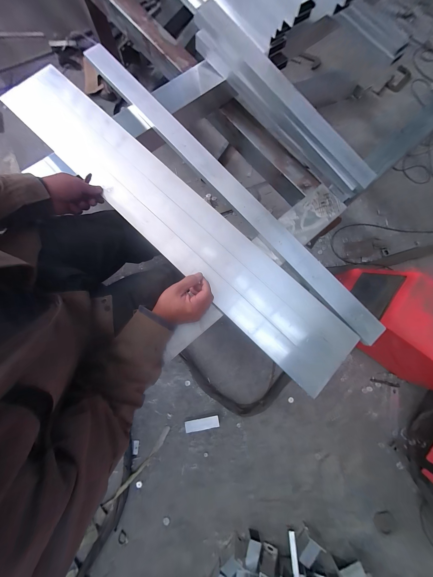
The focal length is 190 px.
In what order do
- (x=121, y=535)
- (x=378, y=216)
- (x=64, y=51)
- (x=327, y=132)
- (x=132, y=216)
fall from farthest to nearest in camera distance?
(x=64, y=51) > (x=378, y=216) > (x=121, y=535) > (x=327, y=132) > (x=132, y=216)

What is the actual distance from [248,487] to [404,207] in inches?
72.24

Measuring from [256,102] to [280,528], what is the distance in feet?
5.715

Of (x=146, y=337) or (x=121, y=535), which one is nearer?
(x=146, y=337)

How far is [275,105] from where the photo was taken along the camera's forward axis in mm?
572

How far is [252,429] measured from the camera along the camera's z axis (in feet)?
3.005

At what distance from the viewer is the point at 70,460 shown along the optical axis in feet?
0.650

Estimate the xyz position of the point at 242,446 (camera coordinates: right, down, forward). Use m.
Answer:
(0.126, 0.768, 0.897)

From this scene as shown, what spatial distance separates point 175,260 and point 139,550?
1.360 meters

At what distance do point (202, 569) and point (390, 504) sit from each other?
0.925 metres

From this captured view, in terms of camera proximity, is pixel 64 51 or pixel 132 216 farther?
pixel 64 51

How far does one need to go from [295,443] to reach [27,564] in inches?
42.95

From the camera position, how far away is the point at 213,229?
47.6cm

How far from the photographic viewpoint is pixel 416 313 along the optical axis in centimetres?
69.6

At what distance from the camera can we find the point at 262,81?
538mm

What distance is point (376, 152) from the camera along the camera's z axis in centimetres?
68.4

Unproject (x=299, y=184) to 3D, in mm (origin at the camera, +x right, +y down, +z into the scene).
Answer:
(284, -355, 630)

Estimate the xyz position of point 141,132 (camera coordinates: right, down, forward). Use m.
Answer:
(-0.233, -0.486, 0.575)

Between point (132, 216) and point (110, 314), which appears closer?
point (110, 314)

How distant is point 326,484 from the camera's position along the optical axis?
35.17 inches

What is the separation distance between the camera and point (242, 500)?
85.5 centimetres

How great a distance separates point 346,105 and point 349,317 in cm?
183.8

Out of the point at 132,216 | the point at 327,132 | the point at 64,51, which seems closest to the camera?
the point at 132,216
